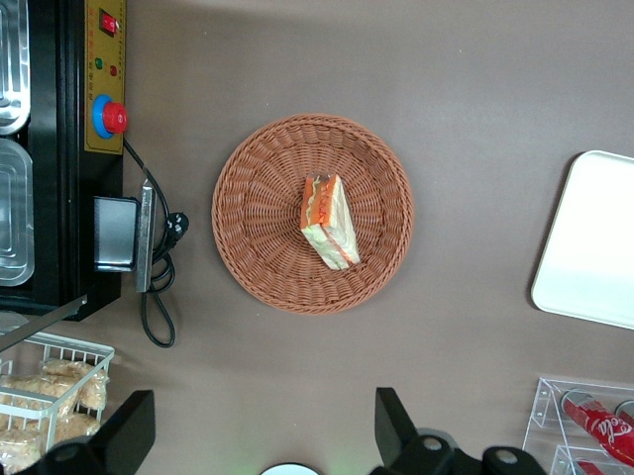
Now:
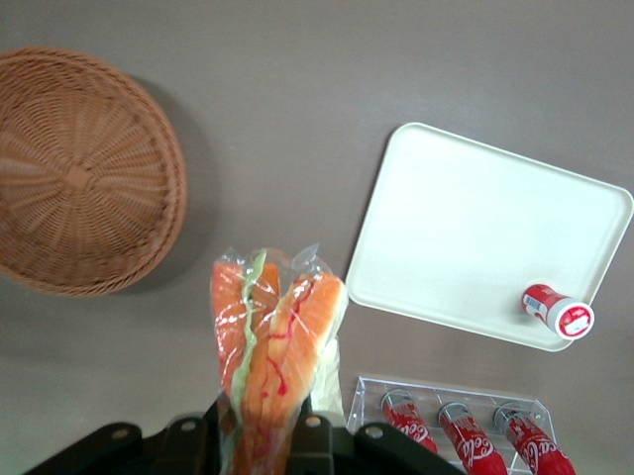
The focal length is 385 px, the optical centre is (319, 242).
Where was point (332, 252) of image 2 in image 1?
[518, 266]
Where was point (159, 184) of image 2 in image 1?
[378, 216]
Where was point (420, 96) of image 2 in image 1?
[596, 128]
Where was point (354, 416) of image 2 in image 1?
[539, 414]
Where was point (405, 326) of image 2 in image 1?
[583, 329]
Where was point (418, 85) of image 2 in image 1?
[594, 119]
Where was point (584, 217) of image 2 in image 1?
out of view
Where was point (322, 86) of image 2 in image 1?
[512, 126]
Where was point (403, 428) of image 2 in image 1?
[604, 422]
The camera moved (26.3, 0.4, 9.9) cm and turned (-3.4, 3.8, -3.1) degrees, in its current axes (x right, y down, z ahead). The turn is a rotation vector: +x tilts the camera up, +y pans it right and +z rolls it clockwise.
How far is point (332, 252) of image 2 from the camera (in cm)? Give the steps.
In image 1: (518, 266)
Lens distortion: small
Corrected for the turn = (518, 266) rotated by (3.4, -3.8, 3.1) degrees = (485, 252)
Disparity in x = 485 - 332 = 153 px
Pixels from centre = 485 - 319 = 166 px
Depth = (focal length * move right - pixels from centre * move ahead) / disparity = (385 * 26.3 - 166 * 9.9) / 153 = (10125.5 - 1643.4) / 153 = 8482.1 / 153 = 55.4 cm
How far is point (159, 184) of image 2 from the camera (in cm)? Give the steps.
In image 1: (378, 216)
Lens distortion: small
Corrected for the turn = (378, 216) rotated by (3.4, -3.8, 3.1) degrees = (354, 196)
Disparity in x = 354 - 159 = 195 px
Pixels from centre = 354 - 319 = 35 px
Depth = (focal length * move right - pixels from centre * move ahead) / disparity = (385 * 26.3 - 35 * 9.9) / 195 = (10125.5 - 346.5) / 195 = 9779 / 195 = 50.1 cm
